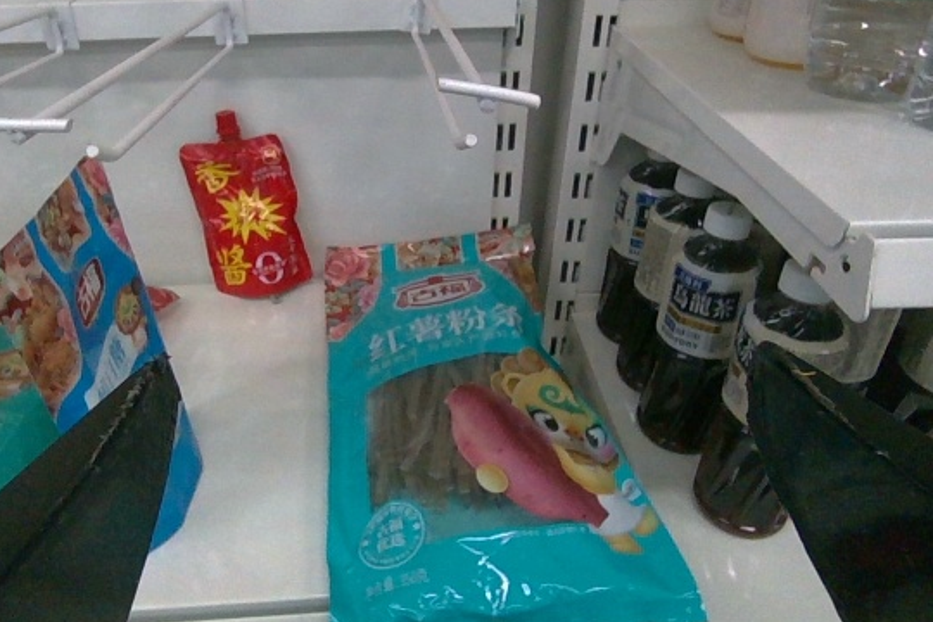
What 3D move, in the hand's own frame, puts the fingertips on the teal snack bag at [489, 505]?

49 millimetres right, 275 millimetres down and 194 millimetres forward

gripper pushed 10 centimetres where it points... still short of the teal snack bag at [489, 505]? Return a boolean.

True

